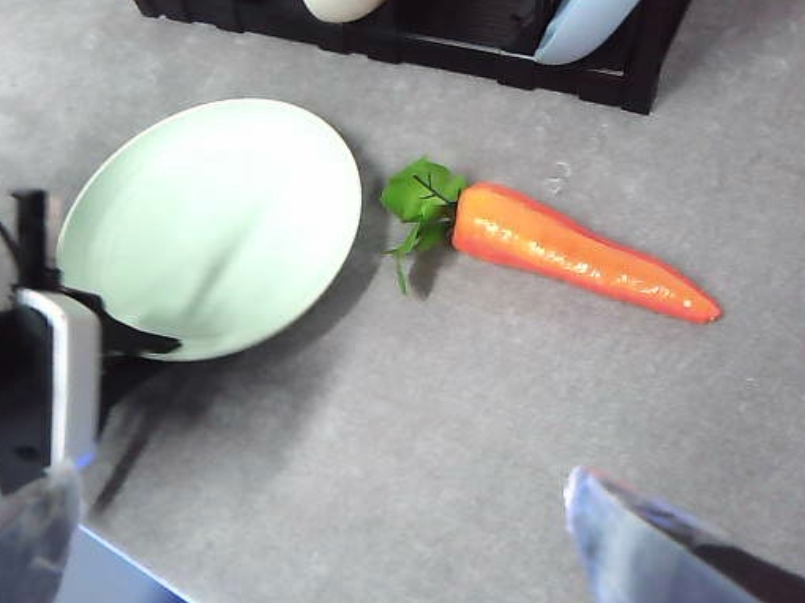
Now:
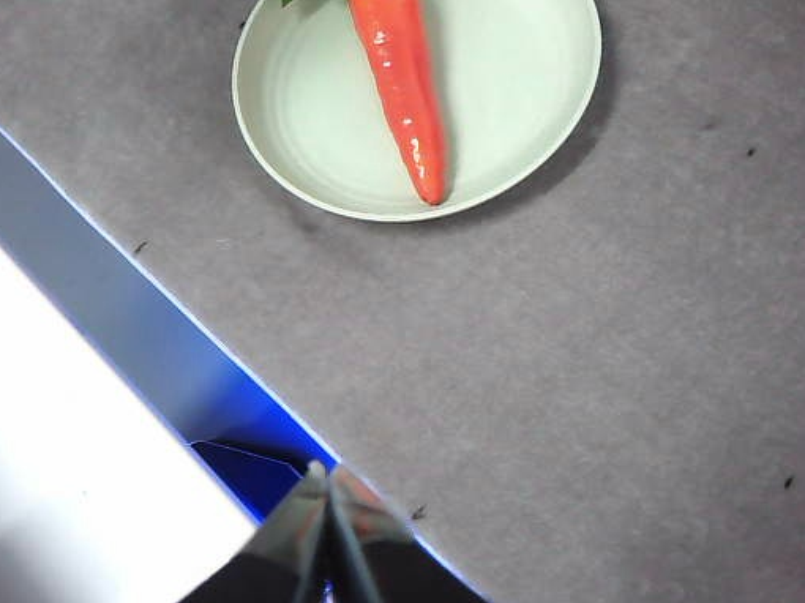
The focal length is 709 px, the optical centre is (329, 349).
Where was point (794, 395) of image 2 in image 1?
[592, 448]
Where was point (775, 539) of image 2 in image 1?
hidden
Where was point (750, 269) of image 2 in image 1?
[528, 344]
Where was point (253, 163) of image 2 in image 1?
hidden
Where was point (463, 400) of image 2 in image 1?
[310, 527]
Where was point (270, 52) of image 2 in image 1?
[95, 256]
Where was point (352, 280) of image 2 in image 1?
[195, 439]
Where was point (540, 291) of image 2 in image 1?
[358, 408]
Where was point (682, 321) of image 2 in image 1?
[482, 405]
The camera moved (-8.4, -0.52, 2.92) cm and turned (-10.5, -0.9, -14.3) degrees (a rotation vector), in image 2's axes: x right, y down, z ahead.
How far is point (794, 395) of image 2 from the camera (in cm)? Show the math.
Same point in image 1: (592, 448)
Lens distortion: small
Without the rotation = (592, 448) rotated by (10.5, 0.9, 14.3) degrees = (584, 381)
Disparity in x = 584 - 794 = -210 px
Pixels from centre = 584 - 329 = 255 px
Depth = (focal length * move right - pixels from centre * move ahead) / disparity = (709 * (-8.4) - 255 * 2.92) / (-210) = (-5955.6 - 744.6) / (-210) = -6700.2 / (-210) = 31.9 cm
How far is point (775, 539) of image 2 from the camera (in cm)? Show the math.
Same point in image 1: hidden, so can't triangulate
Depth ≈ 30.6 cm
